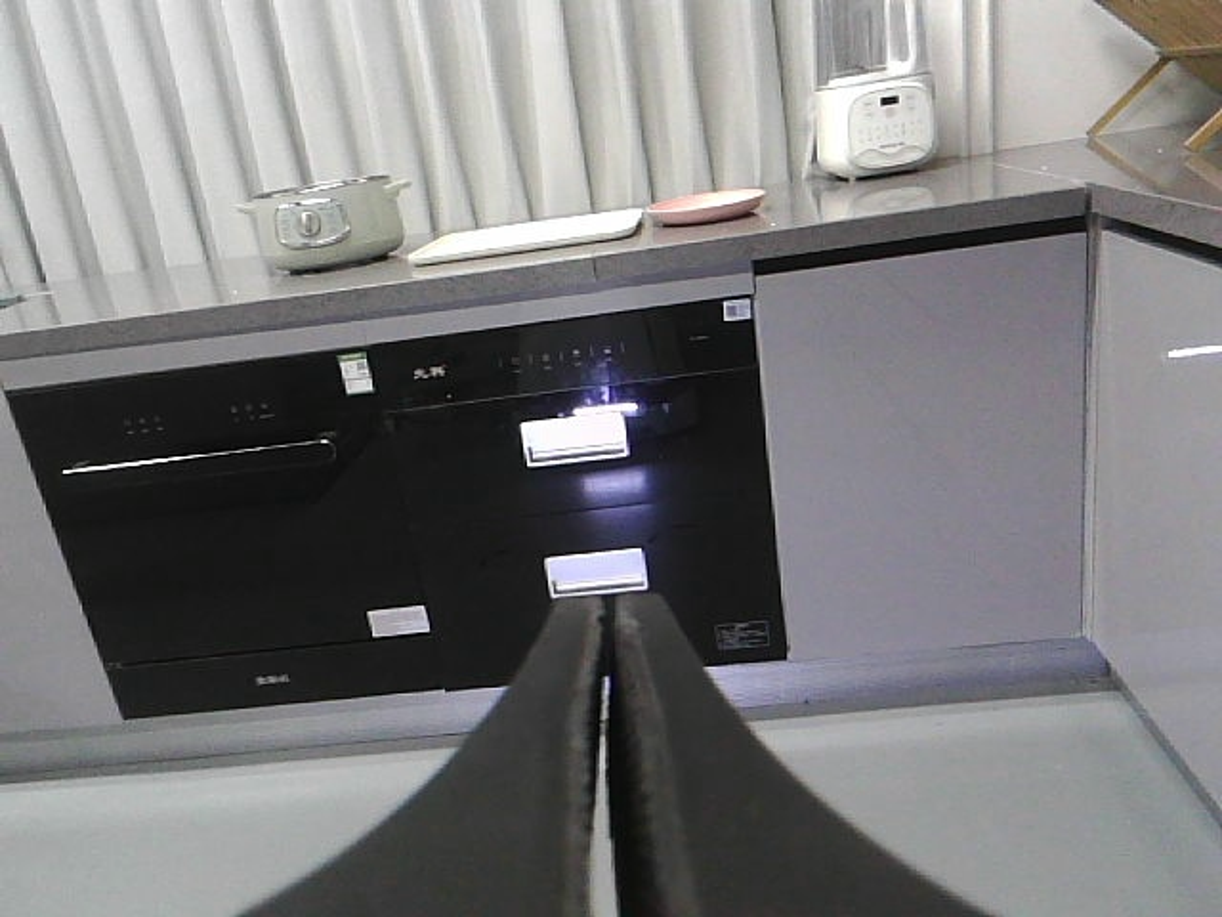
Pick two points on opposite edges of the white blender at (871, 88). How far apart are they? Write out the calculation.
Actual span: about 20.0 cm
Opposite edges: (815, 90), (931, 86)
Span in pixels = sqrt((931 - 815)^2 + (90 - 86)^2) = 116 px
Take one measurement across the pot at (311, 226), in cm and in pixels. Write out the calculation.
Actual span: about 23.9 cm
Opposite edges: (258, 236), (399, 212)
Span in pixels = sqrt((399 - 258)^2 + (236 - 212)^2) = 143 px
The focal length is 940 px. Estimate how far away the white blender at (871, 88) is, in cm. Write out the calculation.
Distance from the camera = focal length * actual span / span in pixels = 940 * 20.0 / 116 = 162.1 cm
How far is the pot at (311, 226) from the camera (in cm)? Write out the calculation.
Distance from the camera = focal length * actual span / span in pixels = 940 * 23.9 / 143 = 157.1 cm
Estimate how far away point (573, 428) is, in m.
1.470
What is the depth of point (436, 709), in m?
1.673
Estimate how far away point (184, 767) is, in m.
1.731
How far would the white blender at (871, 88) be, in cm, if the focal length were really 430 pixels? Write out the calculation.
Distance from the camera = focal length * actual span / span in pixels = 430 * 20.0 / 116 = 74.1 cm
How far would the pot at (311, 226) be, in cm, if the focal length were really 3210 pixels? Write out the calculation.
Distance from the camera = focal length * actual span / span in pixels = 3210 * 23.9 / 143 = 536.5 cm
